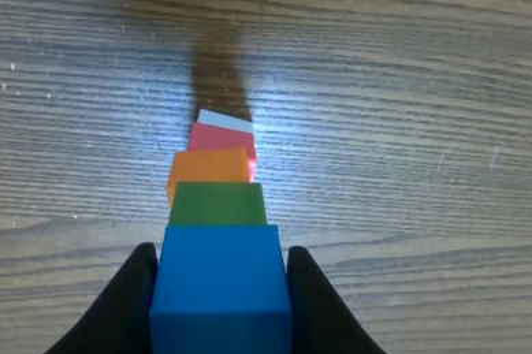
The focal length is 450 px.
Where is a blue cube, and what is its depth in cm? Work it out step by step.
Location: (222, 302)
Edge pixels: (153, 298), (287, 298)
Size in pixels = 287 - 153 = 134 px
True size ≈ 2.4 cm
Depth = focal length * true size / size in pixels = 450 * 2.4 / 134 = 8.1 cm
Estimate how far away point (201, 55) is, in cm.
20.2
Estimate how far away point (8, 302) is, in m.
0.252
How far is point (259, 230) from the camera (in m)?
0.097
